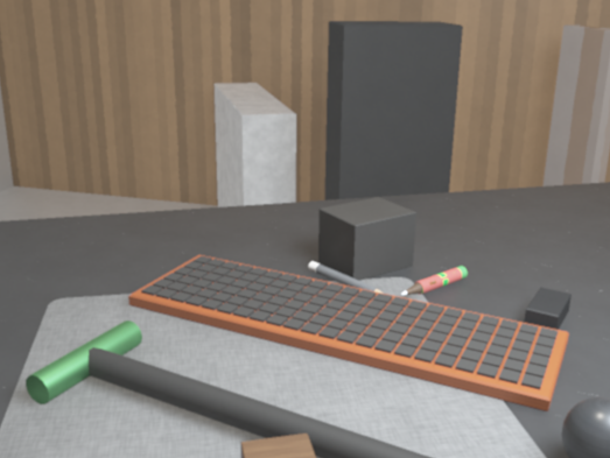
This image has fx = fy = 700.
Compared to the keyboard at [365, 328], how much farther from the lens is the marker at [339, 277]? 13 centimeters.
Quick one: depth of the spot at [103, 360]? 61 centimeters.
At what distance from the camera does the ball at [603, 437] appear? 47 centimeters.
Quick one: depth of the spot at [279, 188]? 256 centimeters.
Say which is more distant from the camera: the spot at [539, 387] or the spot at [175, 295]. The spot at [175, 295].
What's the camera depth reading for the spot at [422, 352]? 63 centimeters.
